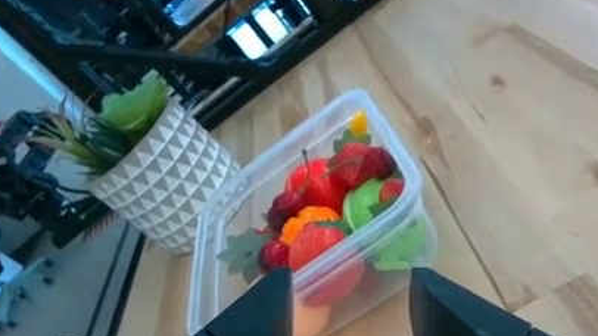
sideways alignment to the tupperware at pixel 235,223:
0.08 m left
the tupperware at pixel 235,223 forward distance from tips along the approach axis:
0.28 m
fingertip plane to the produce at pixel 334,207:
0.22 m
